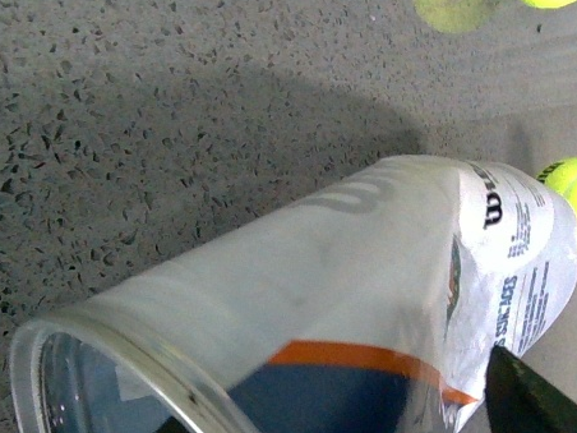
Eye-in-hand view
[request] Along the viewing direction, how far away is the point at (116, 199)? Roughly is fine.
[reply] 12 centimeters
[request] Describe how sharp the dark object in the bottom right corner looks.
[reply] Blurry and out of focus
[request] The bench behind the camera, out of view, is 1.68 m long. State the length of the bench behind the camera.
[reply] 1.68 m
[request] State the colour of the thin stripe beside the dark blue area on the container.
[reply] The stripe is orange.
[request] What's the distance from my viewpoint to the can at pixel (345, 291)? Roughly is fine.
[reply] 9 centimeters
[request] For this image, determine the depth of the point at (92, 119). Roughly is fine.
[reply] 12 centimeters
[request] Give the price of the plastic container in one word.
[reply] I can't tell the price of the container from the photo.
